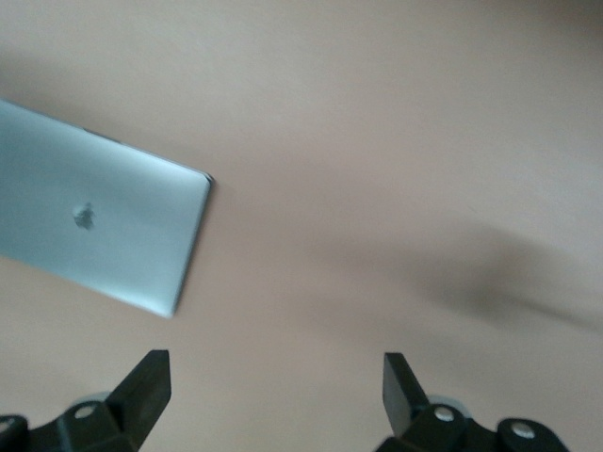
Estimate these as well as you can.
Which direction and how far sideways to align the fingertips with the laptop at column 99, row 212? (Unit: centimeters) Maybe 26.3 centimeters to the left.
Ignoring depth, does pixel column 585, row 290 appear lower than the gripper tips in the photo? No.
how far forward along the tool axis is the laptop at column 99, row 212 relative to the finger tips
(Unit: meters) Approximately 0.336 meters.
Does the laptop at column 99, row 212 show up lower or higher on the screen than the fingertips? In the photo, the laptop at column 99, row 212 appears higher than the fingertips.
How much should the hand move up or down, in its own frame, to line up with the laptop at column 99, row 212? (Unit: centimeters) The gripper should go 4.2 centimeters up.
